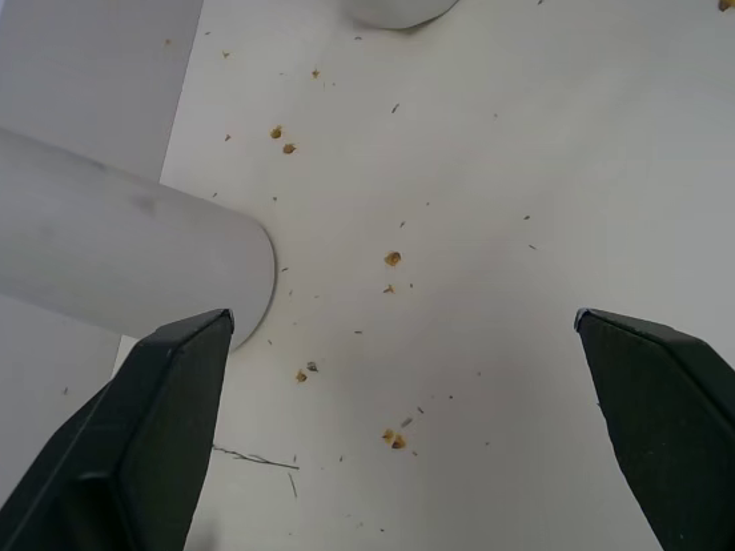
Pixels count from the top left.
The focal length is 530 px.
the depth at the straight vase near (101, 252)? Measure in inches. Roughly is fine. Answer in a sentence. The z-distance from the camera to the straight vase near (101, 252) is 8 inches.
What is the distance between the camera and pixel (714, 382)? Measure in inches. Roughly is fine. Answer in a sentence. Seen from the camera, pixel (714, 382) lies at a depth of 3 inches.
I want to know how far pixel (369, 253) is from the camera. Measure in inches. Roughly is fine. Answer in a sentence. By my estimate, pixel (369, 253) is 10 inches from the camera.
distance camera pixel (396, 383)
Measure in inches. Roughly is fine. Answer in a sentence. The image puts pixel (396, 383) at a depth of 9 inches.
